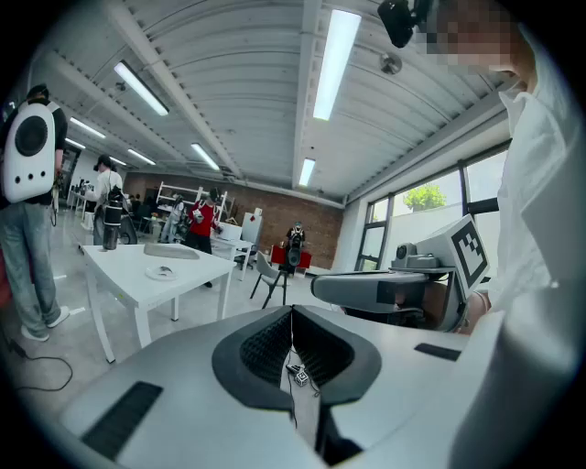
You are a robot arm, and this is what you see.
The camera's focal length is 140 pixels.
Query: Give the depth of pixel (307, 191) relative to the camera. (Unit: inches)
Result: about 182.5 in
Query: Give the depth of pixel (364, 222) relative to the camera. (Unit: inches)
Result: about 143.6 in
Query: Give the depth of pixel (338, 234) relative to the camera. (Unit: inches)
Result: about 186.6 in
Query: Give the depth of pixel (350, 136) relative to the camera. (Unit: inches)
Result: about 76.1 in
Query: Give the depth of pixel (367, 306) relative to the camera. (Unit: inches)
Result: about 4.3 in
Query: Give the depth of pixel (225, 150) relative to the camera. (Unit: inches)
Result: about 124.3 in
